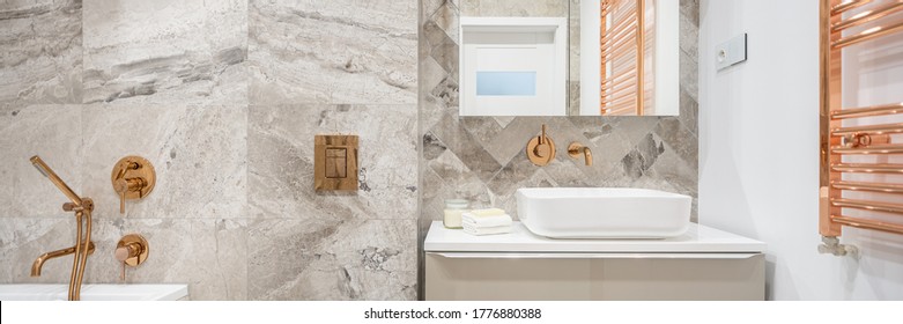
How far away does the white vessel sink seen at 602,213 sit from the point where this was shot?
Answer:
Roughly 1.53 m.
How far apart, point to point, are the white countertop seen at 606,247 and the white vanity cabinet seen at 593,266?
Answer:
Roughly 0.07 m.
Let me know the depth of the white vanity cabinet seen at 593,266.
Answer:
Roughly 1.53 m.
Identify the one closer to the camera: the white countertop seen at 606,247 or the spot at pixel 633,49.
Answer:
The white countertop seen at 606,247.
